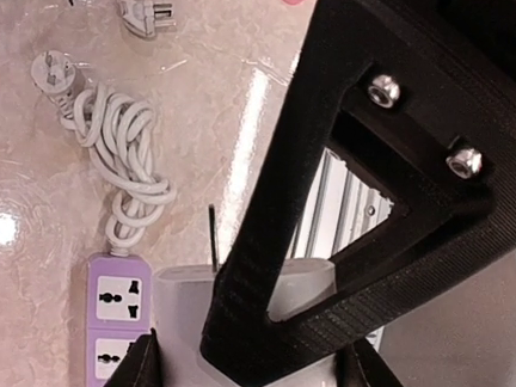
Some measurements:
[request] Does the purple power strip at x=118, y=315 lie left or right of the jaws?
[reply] left
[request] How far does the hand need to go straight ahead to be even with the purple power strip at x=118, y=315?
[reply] 5.6 in
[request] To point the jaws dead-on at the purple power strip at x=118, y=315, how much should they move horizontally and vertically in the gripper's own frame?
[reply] 3.7 in to the left, 6.2 in down
